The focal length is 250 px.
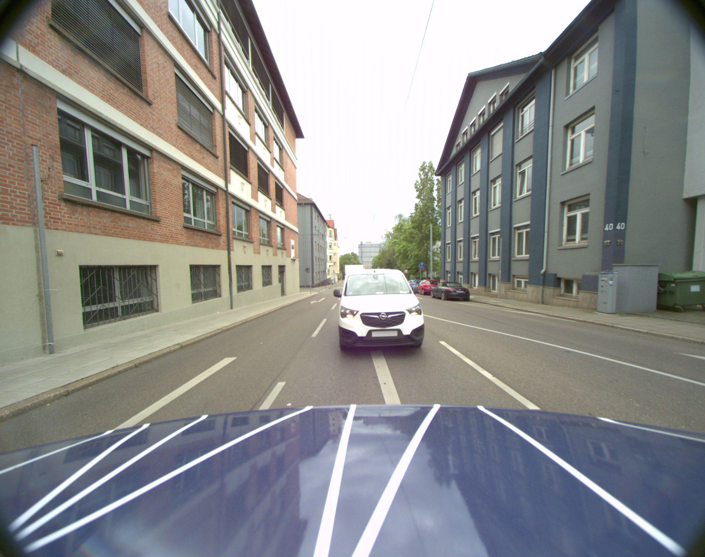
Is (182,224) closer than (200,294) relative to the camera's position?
Yes

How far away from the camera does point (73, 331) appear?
5694mm

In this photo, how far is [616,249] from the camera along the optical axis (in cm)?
981

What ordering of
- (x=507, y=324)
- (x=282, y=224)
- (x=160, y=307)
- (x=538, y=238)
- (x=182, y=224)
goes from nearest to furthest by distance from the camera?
(x=160, y=307) → (x=507, y=324) → (x=182, y=224) → (x=538, y=238) → (x=282, y=224)

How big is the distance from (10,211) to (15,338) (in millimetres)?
2400

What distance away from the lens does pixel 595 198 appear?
10.7 meters

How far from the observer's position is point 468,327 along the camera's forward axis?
818 centimetres

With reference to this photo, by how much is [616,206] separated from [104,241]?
56.7ft

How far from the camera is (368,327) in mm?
4619

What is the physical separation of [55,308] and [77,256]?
1248mm

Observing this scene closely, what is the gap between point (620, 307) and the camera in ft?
31.7

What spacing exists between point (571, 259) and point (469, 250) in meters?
10.6

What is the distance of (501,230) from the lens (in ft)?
57.3

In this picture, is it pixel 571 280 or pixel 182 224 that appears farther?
pixel 571 280

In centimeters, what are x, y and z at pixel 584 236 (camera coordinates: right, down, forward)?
(1090, -210, 1168)

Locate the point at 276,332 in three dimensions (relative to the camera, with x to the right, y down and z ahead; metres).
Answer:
(-2.59, 1.71, 8.33)

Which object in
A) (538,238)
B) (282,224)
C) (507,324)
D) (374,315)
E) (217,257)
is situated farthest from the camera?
(282,224)

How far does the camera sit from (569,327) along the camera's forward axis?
8664 millimetres

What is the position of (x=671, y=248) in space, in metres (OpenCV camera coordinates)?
(12.73, -1.30, 9.92)

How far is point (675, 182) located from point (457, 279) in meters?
16.2

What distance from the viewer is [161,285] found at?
831cm

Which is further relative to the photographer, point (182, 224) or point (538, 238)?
point (538, 238)

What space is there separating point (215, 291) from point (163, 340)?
5106 mm
